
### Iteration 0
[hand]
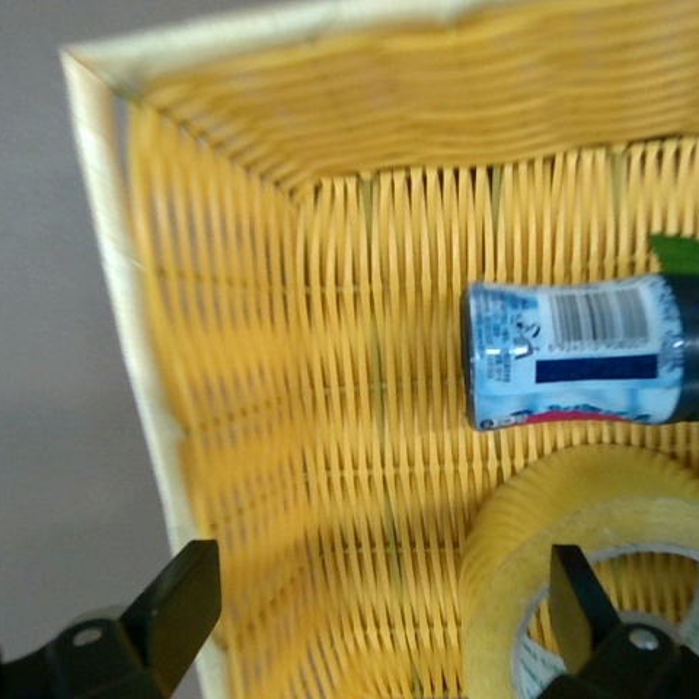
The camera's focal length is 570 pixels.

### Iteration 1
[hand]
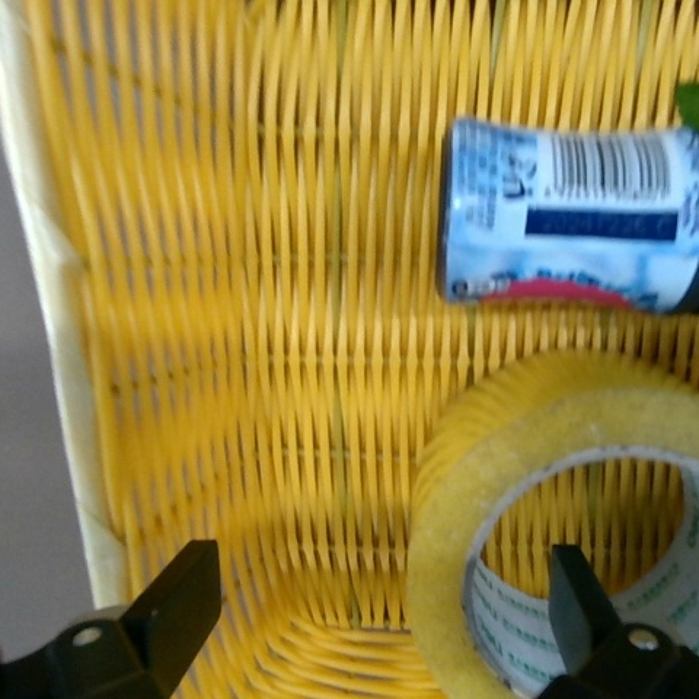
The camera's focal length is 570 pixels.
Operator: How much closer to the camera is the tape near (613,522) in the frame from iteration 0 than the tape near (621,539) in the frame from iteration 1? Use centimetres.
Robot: 3.1 centimetres
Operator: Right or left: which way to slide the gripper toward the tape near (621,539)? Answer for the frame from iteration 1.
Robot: right
